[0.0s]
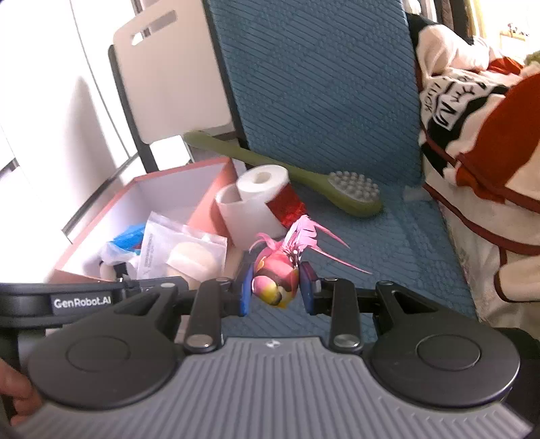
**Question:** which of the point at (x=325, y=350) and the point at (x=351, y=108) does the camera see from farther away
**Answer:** point at (x=351, y=108)

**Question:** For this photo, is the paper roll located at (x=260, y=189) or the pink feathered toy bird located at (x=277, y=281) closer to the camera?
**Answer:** pink feathered toy bird

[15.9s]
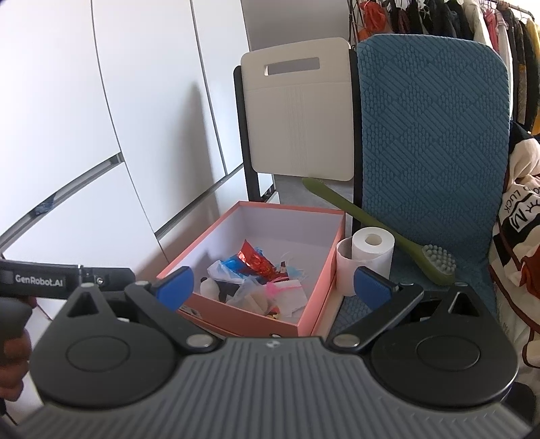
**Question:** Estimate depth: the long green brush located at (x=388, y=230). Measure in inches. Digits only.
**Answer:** 20.6

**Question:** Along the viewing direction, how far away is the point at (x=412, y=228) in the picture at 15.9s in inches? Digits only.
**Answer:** 20.7

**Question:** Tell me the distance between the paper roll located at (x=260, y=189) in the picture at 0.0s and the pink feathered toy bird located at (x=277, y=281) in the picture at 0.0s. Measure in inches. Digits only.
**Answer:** 11.1

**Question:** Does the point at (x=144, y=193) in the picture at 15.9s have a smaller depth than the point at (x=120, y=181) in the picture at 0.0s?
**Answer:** yep

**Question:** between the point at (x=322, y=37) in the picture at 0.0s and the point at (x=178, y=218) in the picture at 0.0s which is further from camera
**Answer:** point at (x=178, y=218) in the picture at 0.0s

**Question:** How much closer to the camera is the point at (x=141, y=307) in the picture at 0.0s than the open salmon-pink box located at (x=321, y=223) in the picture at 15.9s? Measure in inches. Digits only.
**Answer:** 21.2

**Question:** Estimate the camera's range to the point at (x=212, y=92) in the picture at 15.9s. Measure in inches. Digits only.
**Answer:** 29.1

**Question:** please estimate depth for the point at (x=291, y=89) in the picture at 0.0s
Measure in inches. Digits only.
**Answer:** 16.6

